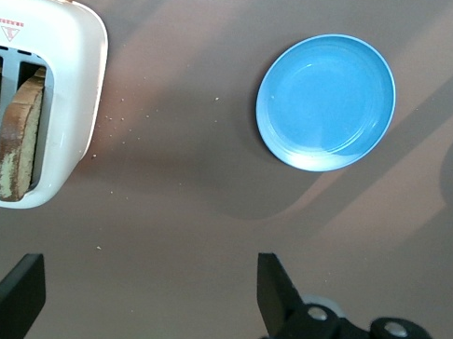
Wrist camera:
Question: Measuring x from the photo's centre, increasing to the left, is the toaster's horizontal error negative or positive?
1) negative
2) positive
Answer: 2) positive

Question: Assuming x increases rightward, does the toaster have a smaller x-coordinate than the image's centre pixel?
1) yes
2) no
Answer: 1) yes

